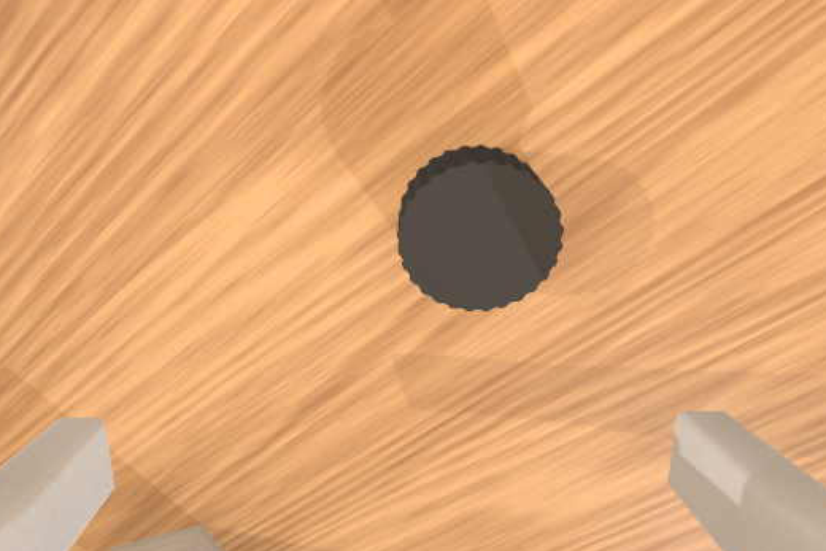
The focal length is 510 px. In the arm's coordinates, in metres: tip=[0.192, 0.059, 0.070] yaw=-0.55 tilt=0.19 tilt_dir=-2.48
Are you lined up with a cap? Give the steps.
Cap: at (478, 229)
Spot straight below the gripper: (393, 345)
Gap right in the picture ≈ 0.017 m
Gap up in the picture ≈ 0.037 m
Picture right, in the arm's axes = (cos(yaw), sin(yaw)) = (cos(-0.55), sin(-0.55)) = (0.853, -0.523)
Picture up, in the arm's axes = (-sin(yaw), cos(yaw)) = (0.523, 0.853)
Move = gap right × picture right + gap up × picture up = 0.017 × (0.853, -0.523) + 0.037 × (0.523, 0.853) = (0.034, 0.023) m
Goal = tip + move = (0.192, 0.059) + (0.034, 0.023) = (0.226, 0.082) m
Distance to move = √(0.034² + 0.023²) = 0.041 m
Lined up (within 0.02 m)? 0.041 ≥ 0.02, so no
